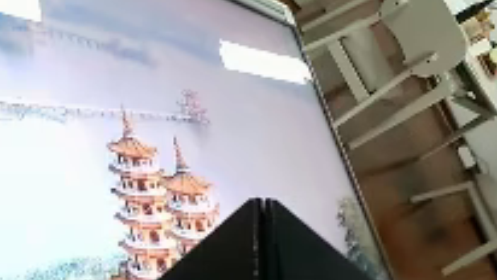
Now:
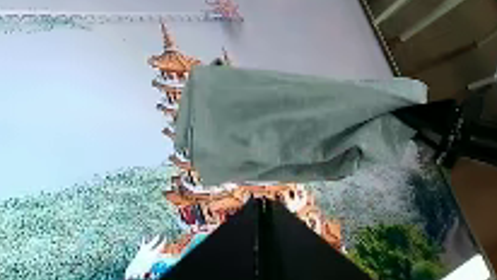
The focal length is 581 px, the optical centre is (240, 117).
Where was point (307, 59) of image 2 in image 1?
[270, 168]
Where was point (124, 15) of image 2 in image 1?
[96, 110]
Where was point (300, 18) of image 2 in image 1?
[266, 126]
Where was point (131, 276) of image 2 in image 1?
out of view
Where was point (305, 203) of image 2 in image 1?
out of view
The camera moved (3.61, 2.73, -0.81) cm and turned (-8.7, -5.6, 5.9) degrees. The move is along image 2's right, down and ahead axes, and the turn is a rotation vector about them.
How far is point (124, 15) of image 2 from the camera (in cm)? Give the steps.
Match in image 1: (96, 110)
Lens distortion: small
With the camera's turn undone = (96, 110) rotated by (8.7, 5.6, -5.9) degrees = (149, 34)
Parallax in x = 149 - 124 = 25 px
Pixels from centre = 149 - 240 = -91 px
Depth = (focal length * move right - pixels from centre * move ahead) / parallax = (581 * 3.61 - (-91) * (-0.81)) / 25 = (2097.41 - 73.71) / 25 = 2023.7 / 25 = 80.9 cm
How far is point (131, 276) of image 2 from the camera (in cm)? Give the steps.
Match in image 1: out of view, so can't triangulate
Depth ≈ 61.1 cm
